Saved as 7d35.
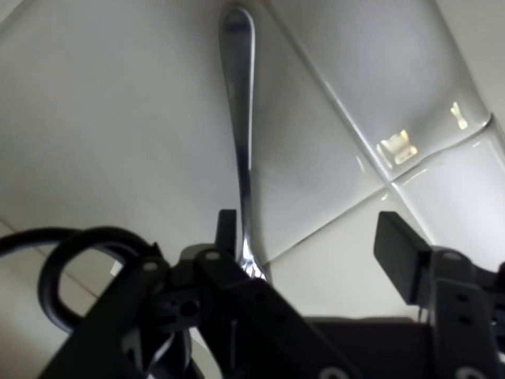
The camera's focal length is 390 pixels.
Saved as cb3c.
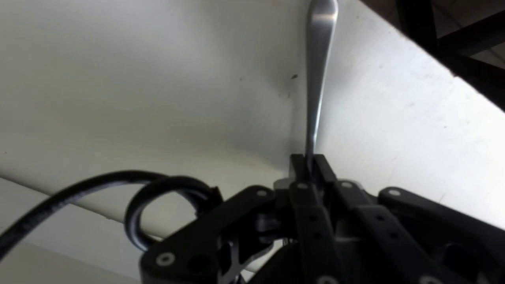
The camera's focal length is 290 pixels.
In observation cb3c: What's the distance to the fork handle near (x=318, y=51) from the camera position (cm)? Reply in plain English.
Looks like 14.2 centimetres.
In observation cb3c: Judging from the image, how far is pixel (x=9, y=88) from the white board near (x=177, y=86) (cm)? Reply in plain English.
About 8.5 centimetres apart.
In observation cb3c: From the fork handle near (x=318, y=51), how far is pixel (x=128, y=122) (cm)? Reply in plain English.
They're about 10.8 centimetres apart.
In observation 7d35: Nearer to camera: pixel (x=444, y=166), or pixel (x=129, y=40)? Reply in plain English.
Going with pixel (x=129, y=40).
